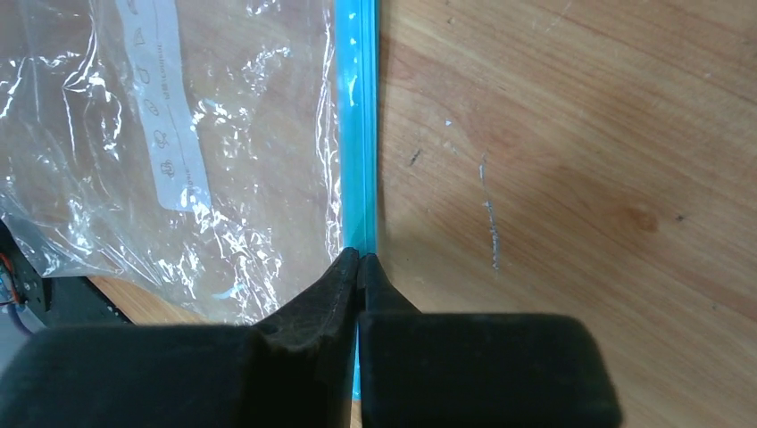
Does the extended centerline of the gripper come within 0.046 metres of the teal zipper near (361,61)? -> no
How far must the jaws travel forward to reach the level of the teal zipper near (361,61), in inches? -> 1.7 inches from the fingertips.
